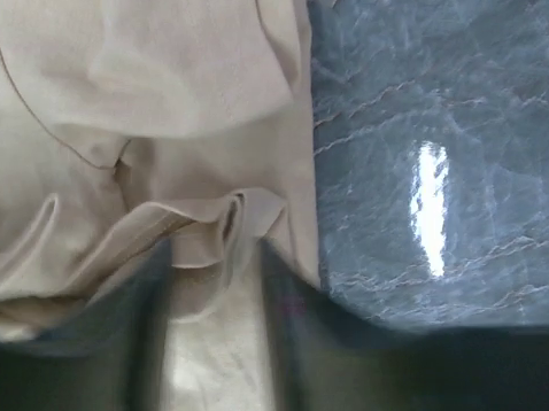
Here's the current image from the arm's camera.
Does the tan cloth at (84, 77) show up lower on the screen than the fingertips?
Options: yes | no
no
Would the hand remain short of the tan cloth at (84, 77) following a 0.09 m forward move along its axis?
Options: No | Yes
No
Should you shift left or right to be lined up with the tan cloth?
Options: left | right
left
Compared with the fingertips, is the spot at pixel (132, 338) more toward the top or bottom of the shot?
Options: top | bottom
bottom
